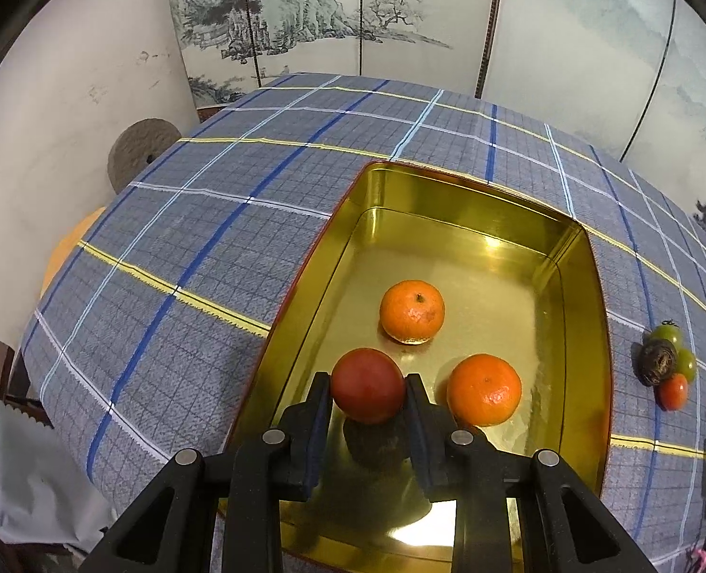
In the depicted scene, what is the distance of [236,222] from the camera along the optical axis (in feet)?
0.79

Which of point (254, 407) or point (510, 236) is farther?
point (510, 236)

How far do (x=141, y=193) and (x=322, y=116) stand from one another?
0.26 meters

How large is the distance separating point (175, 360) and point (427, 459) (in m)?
0.18

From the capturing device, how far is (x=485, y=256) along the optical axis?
21.0 cm

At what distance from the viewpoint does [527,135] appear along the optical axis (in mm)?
352

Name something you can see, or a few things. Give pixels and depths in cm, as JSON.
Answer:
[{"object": "stone disc", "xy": [143, 152], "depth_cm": 106.3}, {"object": "gold-lined tin", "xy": [458, 199], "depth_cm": 20.5}, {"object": "red tomato", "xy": [367, 393], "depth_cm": 9.7}]

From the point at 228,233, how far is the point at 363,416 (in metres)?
0.20

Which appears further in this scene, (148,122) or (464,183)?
(148,122)

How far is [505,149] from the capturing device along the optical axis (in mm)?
317

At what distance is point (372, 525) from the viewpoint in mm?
115

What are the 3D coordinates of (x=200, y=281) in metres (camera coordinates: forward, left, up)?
(0.206, 0.119, 0.005)

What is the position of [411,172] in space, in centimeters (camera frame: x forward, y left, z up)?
(20.0, -4.2, 8.4)

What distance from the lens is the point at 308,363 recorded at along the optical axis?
0.550ft

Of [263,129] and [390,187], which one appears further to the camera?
[263,129]

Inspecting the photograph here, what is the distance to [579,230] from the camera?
0.553ft

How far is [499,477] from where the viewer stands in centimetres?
5.3

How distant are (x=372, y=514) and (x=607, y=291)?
26.2 cm
